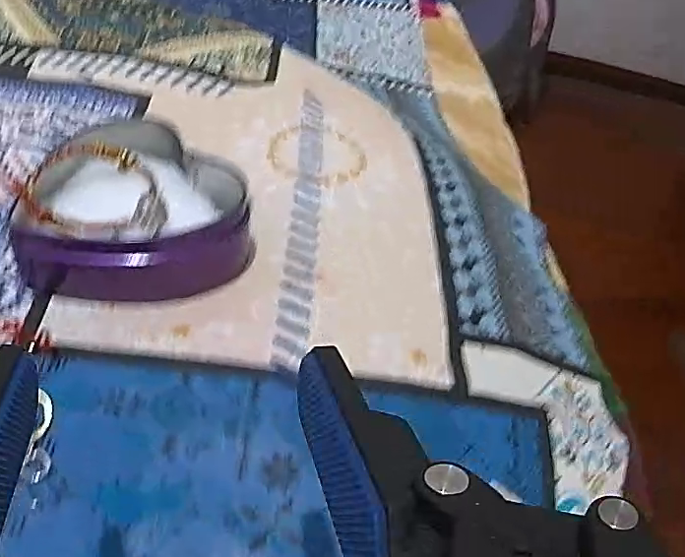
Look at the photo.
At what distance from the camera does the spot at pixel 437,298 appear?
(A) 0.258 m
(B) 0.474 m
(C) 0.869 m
A
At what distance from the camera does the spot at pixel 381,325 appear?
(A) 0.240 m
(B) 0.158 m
A
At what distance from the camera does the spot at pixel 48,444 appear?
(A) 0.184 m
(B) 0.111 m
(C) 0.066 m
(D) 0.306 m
A
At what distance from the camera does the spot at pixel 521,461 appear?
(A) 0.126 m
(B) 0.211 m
B
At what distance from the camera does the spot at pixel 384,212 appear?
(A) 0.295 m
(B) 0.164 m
A
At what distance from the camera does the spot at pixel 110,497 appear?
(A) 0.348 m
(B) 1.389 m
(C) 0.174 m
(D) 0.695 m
C
